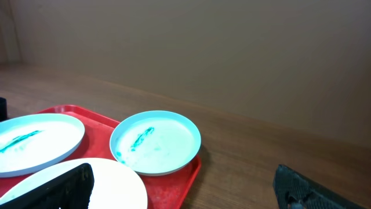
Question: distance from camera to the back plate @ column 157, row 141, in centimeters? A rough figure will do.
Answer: Around 41 centimeters.

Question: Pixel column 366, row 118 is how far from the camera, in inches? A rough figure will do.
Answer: Around 20 inches.

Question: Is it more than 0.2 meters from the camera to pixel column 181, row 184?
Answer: Yes.

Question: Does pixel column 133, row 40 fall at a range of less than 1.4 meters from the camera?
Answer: Yes.

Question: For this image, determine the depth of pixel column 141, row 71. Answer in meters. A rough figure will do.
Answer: Around 0.69 meters.

